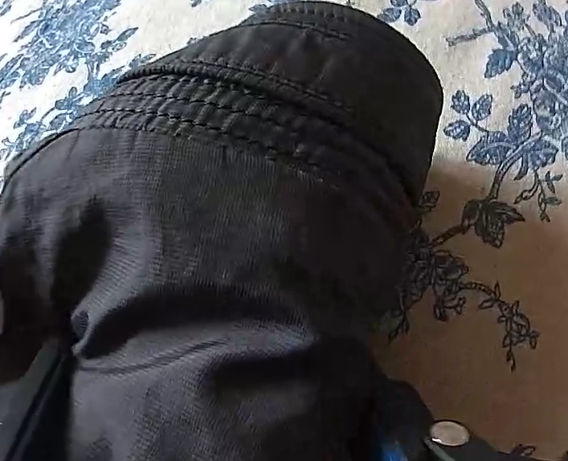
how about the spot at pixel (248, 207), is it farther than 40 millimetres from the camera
Yes
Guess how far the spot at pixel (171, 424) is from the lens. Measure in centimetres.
About 8.2 centimetres
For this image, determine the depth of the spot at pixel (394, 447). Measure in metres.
About 0.082 metres
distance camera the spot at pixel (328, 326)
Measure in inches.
About 3.6 inches
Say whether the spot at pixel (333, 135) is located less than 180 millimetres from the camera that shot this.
Yes
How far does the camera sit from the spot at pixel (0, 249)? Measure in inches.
About 4.2 inches
